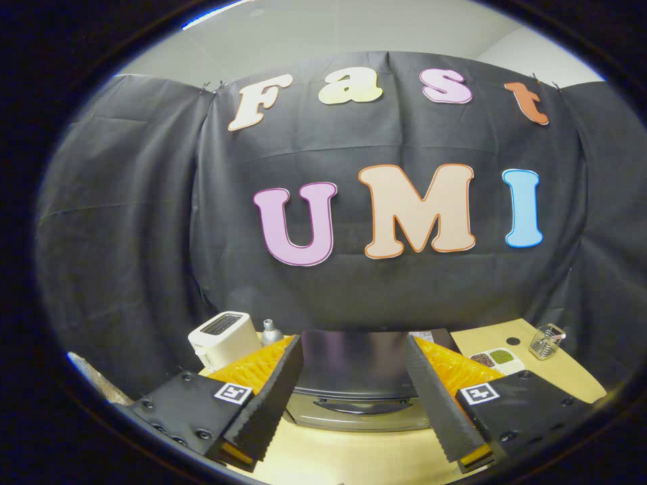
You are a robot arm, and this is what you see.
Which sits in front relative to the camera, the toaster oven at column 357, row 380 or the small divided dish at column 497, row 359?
toaster oven
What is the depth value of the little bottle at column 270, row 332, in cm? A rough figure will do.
53
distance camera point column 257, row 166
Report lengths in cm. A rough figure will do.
75
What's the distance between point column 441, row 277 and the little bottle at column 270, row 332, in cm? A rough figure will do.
55
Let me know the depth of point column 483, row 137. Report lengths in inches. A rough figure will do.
20
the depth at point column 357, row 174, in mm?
648
